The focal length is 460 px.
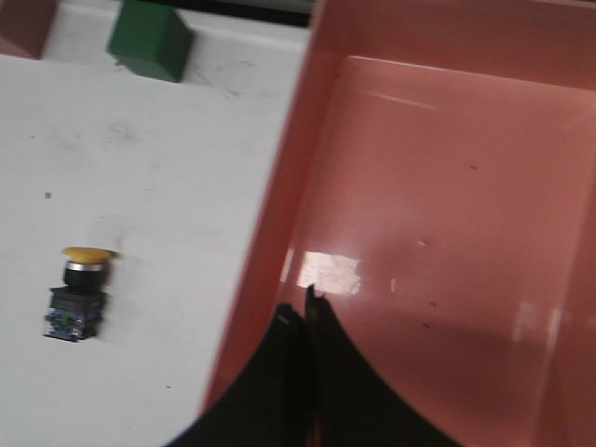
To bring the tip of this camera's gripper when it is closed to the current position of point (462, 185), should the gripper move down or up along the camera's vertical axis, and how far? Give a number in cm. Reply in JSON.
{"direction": "up", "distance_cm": 5.4}

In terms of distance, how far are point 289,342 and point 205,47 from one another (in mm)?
390

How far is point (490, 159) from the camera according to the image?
14.65 inches

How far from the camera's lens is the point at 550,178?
0.364 metres

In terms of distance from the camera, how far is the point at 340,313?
376 millimetres

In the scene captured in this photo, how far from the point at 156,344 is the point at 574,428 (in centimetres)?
32.0

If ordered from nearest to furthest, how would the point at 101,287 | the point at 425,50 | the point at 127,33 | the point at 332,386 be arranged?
the point at 332,386 < the point at 425,50 < the point at 127,33 < the point at 101,287

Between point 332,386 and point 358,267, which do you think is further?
point 358,267

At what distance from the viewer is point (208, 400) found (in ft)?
0.954

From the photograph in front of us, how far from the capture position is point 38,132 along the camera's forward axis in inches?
17.58

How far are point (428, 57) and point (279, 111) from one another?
13.2 centimetres

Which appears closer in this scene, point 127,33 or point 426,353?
point 426,353

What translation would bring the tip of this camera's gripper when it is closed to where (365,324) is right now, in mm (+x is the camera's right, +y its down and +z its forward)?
(54, 59, 256)

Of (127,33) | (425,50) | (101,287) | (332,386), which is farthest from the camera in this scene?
(101,287)

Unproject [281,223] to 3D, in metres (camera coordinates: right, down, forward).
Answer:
(-0.010, 0.008, 0.345)

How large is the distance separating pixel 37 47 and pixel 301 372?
0.477 m

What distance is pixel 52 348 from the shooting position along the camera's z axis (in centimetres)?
41.8

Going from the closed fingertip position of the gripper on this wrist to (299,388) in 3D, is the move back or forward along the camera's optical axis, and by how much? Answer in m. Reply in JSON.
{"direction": "back", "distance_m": 0.023}

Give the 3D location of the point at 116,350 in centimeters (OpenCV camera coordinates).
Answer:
(-15.7, 12.2, 40.8)

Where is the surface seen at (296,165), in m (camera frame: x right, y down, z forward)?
(0.001, -0.035, 0.342)

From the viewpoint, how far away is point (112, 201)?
0.426m

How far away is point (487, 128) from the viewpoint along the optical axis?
37.5 centimetres

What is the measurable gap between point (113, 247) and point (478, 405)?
1.095 ft

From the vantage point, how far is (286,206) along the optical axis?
34.3 centimetres

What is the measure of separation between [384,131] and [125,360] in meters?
0.300

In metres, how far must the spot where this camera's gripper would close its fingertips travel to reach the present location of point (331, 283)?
0.266

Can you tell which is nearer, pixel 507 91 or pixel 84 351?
pixel 507 91
